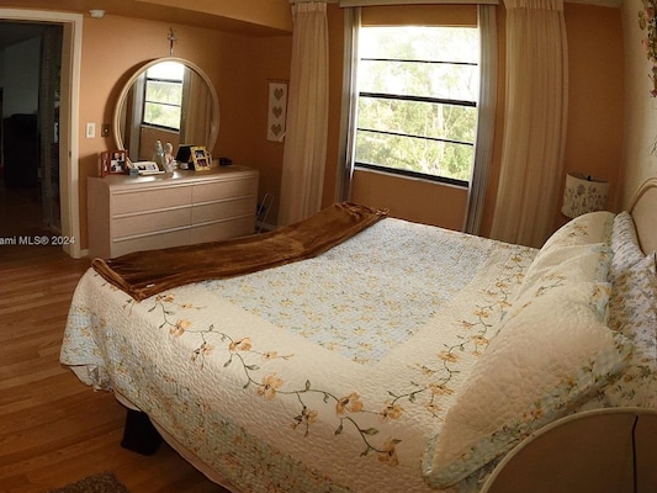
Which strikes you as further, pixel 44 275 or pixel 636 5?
pixel 44 275

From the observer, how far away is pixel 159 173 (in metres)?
4.75

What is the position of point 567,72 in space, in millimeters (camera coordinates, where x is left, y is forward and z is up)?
(-1638, 3878, 1197)

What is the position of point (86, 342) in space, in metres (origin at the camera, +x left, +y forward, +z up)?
(1.03, 2.35, -0.41)

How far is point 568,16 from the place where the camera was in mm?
3875

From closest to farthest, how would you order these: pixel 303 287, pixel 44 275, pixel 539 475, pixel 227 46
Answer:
1. pixel 539 475
2. pixel 303 287
3. pixel 44 275
4. pixel 227 46

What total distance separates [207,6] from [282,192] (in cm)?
183

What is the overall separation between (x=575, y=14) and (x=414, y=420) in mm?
3449

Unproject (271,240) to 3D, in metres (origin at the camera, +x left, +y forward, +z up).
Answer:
(0.30, 2.99, 0.03)

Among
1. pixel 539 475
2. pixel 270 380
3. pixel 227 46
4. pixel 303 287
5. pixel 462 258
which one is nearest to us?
pixel 539 475

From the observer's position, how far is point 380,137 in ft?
16.2

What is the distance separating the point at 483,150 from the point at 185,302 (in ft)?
9.37

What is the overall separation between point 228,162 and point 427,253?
2904 mm

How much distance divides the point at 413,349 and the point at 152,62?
3.78 m

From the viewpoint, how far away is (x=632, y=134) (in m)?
3.37

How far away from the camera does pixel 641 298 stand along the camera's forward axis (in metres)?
1.71

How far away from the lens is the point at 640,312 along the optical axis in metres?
1.63

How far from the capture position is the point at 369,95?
16.2 ft

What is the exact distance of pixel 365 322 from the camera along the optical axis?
211 cm

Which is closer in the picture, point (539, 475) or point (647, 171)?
point (539, 475)

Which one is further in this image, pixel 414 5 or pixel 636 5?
pixel 414 5

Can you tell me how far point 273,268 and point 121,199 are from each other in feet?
6.97

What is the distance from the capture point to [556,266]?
6.49 ft
